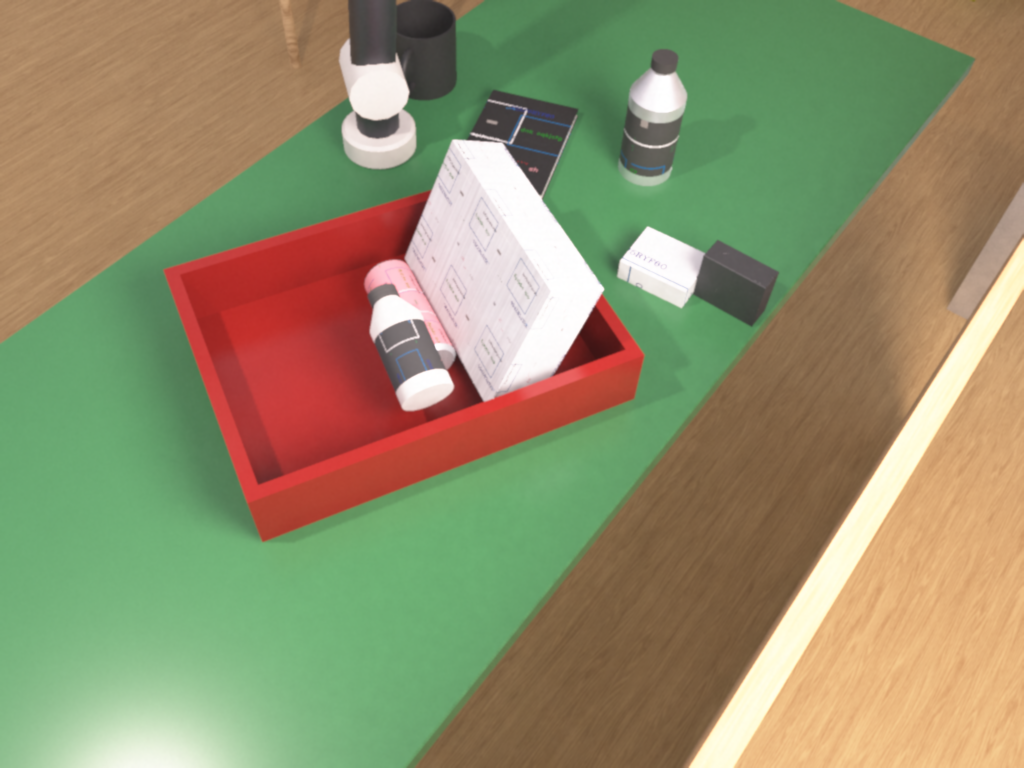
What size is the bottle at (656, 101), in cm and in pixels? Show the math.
Physical size ~ 16.8 cm
Opposite edges: (643, 185), (665, 49)
Apparent size = sqrt((665 - 643)**2 + (185 - 49)**2) = 138 px
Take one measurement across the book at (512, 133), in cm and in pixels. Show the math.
Physical size ~ 12.1 cm
Opposite edges: (478, 119), (561, 154)
Apparent size = sqrt((561 - 478)**2 + (154 - 119)**2) = 90 px
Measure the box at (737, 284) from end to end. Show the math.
Physical size ~ 8.1 cm
Opposite edges: (701, 265), (767, 300)
Apparent size = sqrt((767 - 701)**2 + (300 - 265)**2) = 75 px
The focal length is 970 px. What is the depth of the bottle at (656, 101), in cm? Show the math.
Depth = focal length * physical size / apparent size = 970 * 16.8 / 138 = 118.1 cm
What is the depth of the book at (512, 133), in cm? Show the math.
Depth = focal length * physical size / apparent size = 970 * 12.1 / 90 = 130.4 cm
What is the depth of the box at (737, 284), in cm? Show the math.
Depth = focal length * physical size / apparent size = 970 * 8.1 / 75 = 104.8 cm
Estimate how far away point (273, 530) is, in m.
0.899
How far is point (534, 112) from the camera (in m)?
1.265
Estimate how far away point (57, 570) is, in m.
0.883
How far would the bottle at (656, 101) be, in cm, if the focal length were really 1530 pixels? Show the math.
Depth = focal length * physical size / apparent size = 1530 * 16.8 / 138 = 186.3 cm
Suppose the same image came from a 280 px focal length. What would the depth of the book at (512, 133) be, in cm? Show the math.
Depth = focal length * physical size / apparent size = 280 * 12.1 / 90 = 37.6 cm
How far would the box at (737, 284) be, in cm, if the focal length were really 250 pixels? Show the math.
Depth = focal length * physical size / apparent size = 250 * 8.1 / 75 = 27.0 cm
